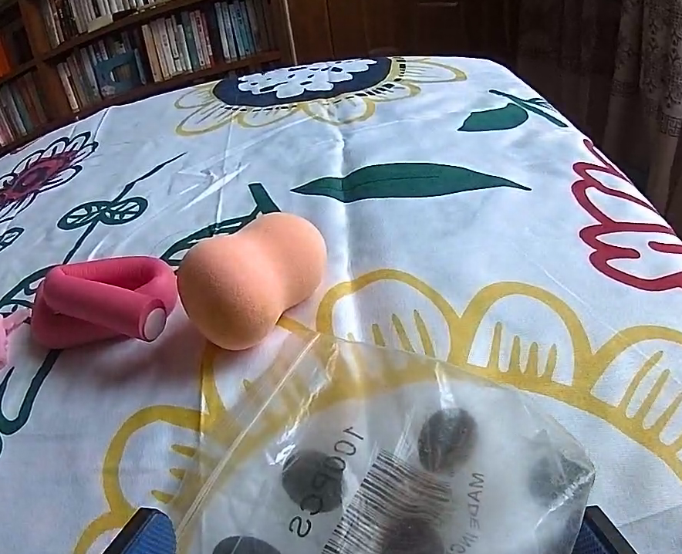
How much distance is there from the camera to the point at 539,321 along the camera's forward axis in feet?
0.50

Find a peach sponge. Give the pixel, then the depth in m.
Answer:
(249, 278), 0.144 m

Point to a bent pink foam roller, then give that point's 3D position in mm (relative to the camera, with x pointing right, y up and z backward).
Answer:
(103, 301), at (-84, -5, -155)

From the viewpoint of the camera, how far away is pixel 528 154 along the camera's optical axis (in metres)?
0.25

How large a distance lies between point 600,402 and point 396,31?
169.6 cm

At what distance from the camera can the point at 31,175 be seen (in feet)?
1.20

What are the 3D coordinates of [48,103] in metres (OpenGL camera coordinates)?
(-1.039, 0.675, -1.395)

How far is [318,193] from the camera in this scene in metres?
0.23

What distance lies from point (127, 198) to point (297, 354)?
180mm

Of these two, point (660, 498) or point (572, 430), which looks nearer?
point (660, 498)

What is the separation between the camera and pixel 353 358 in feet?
0.49

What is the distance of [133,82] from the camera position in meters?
1.41

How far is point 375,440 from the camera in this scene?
12.5cm

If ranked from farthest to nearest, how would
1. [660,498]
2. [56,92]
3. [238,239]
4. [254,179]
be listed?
[56,92]
[254,179]
[238,239]
[660,498]

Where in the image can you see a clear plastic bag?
(408, 525)

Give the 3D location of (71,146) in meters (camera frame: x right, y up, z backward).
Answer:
(-0.256, 0.137, -0.393)

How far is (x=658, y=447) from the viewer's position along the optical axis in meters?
0.11

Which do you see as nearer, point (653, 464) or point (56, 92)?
point (653, 464)

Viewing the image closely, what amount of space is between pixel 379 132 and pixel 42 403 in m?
0.23

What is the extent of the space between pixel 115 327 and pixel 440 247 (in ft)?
0.41
